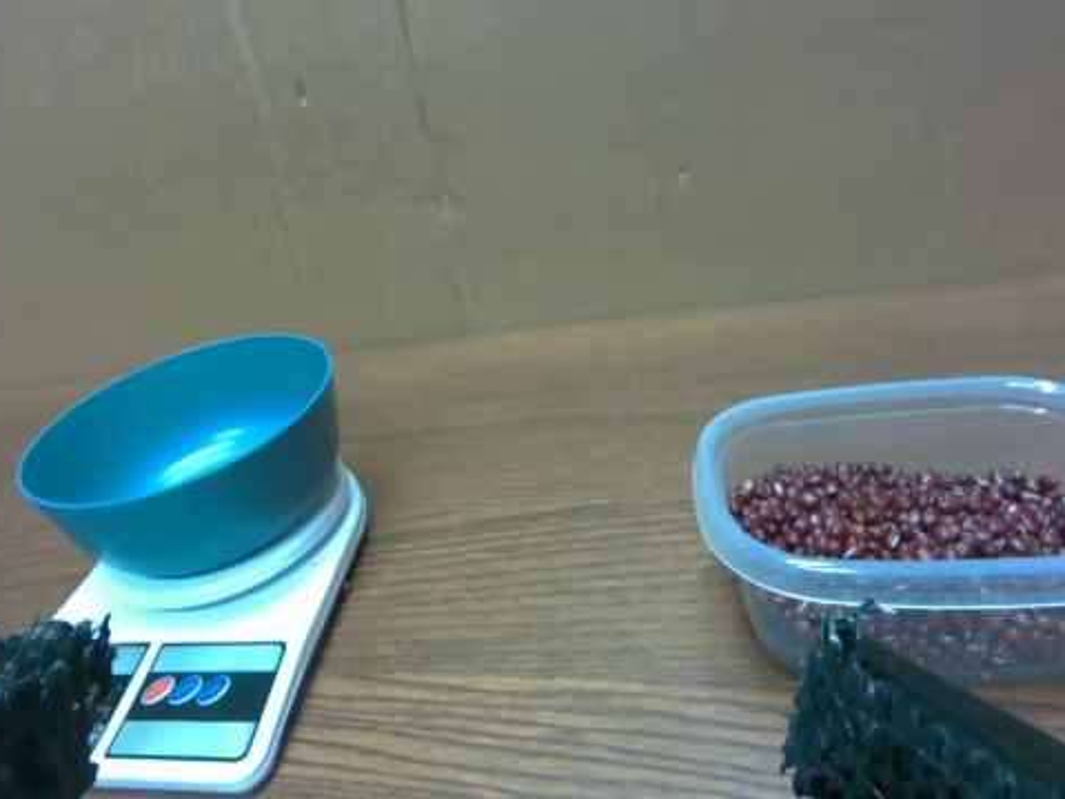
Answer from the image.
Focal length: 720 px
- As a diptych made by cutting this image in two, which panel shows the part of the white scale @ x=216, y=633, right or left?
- left
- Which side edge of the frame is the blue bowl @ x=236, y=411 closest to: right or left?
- left
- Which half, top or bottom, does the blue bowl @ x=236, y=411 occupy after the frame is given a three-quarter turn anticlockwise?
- top
